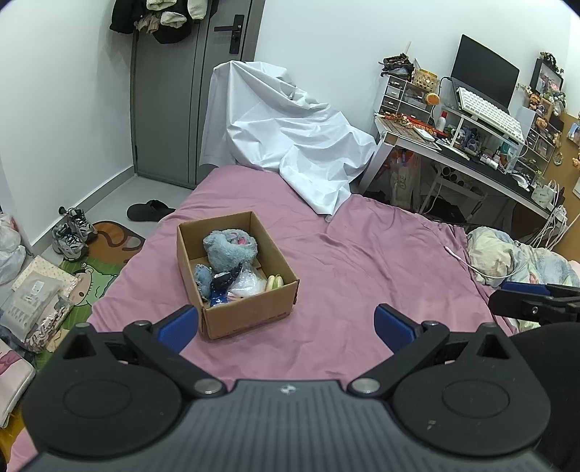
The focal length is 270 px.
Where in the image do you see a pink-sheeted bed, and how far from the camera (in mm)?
(363, 261), 601 mm

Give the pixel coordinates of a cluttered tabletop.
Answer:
(453, 145)

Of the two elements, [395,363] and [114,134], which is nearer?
[395,363]

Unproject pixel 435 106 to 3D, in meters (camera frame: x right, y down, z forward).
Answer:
(0.634, -0.580, 0.918)

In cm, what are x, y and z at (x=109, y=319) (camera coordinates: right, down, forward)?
(-30.4, 13.2, 37.7)

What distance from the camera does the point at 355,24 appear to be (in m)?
0.85

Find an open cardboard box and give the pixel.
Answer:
(250, 312)

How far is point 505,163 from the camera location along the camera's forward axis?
0.89 m

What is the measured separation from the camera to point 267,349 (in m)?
0.41

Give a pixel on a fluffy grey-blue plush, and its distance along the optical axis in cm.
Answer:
[230,247], 47.5 cm

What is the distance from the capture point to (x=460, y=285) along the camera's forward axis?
59.6 centimetres

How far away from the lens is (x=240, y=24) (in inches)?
37.34

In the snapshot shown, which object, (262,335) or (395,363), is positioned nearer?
(395,363)

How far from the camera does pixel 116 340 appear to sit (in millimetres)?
77

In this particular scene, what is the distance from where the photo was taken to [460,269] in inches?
25.71

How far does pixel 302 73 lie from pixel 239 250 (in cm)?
97.9

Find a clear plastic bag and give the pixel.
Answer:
[250, 285]

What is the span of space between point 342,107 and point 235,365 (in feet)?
3.71

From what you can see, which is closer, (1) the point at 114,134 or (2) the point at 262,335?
(2) the point at 262,335

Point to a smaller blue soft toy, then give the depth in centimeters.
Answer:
(203, 278), 44.6 centimeters

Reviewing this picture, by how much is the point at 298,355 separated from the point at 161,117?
1493 millimetres

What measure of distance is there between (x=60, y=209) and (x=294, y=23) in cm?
144.9

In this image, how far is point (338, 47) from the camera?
93.9 centimetres
